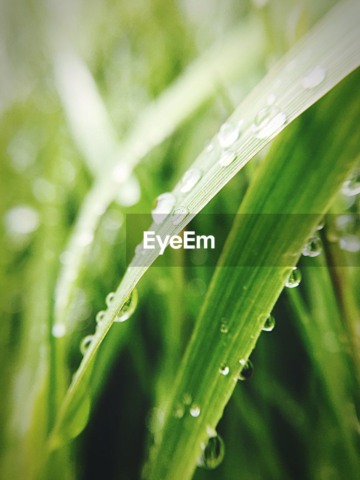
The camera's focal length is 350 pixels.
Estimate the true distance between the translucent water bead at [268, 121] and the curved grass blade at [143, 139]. 2.1 centimeters
